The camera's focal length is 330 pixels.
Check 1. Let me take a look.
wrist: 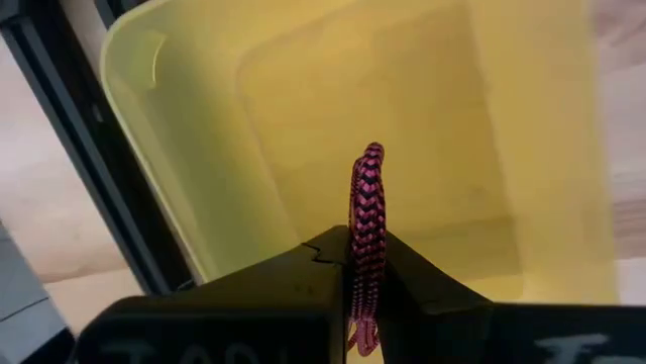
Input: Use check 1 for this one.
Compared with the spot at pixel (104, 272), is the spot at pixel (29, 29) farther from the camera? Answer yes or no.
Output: No
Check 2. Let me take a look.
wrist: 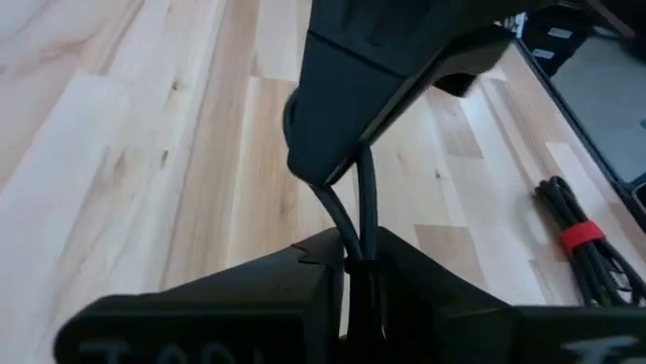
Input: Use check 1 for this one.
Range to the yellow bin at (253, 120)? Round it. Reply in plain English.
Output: From the look of it, the yellow bin at (253, 120) is 0.17 metres from the camera.
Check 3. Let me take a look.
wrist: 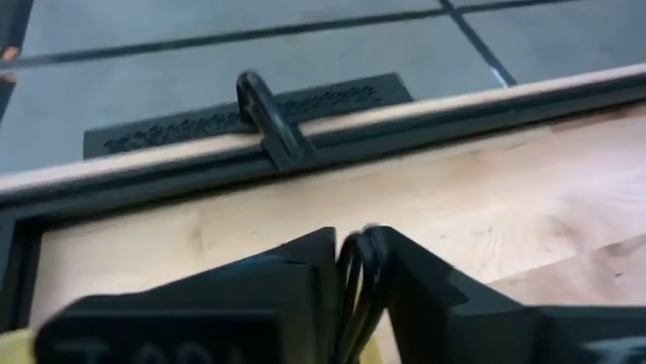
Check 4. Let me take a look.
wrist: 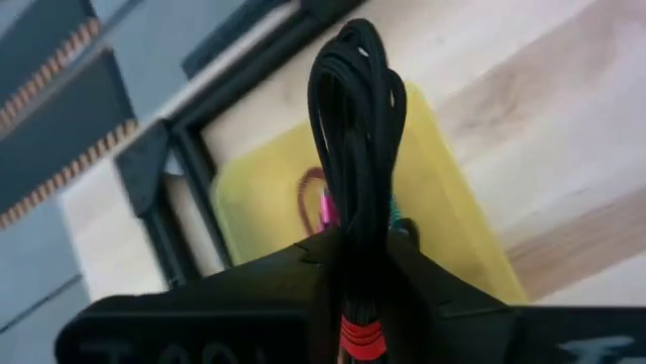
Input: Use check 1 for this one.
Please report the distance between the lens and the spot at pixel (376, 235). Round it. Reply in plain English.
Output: Looking through the camera, the spot at pixel (376, 235) is about 0.08 metres away.
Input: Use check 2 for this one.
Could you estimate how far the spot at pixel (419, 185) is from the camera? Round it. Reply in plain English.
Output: Seen from the camera, the spot at pixel (419, 185) lies at a depth of 0.27 metres.
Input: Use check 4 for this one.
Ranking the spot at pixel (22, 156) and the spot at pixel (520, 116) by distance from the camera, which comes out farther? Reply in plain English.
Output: Of the spot at pixel (22, 156) and the spot at pixel (520, 116), the more distant from the viewpoint is the spot at pixel (22, 156).
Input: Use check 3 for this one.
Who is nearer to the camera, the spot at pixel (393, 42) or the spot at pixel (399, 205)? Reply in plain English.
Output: Of the spot at pixel (393, 42) and the spot at pixel (399, 205), the lower depth value goes to the spot at pixel (399, 205).
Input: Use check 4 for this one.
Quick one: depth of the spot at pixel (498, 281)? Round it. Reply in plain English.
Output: The spot at pixel (498, 281) sits 0.20 metres from the camera.
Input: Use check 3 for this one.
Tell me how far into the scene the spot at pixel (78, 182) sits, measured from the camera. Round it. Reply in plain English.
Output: The camera sees the spot at pixel (78, 182) at a depth of 0.19 metres.
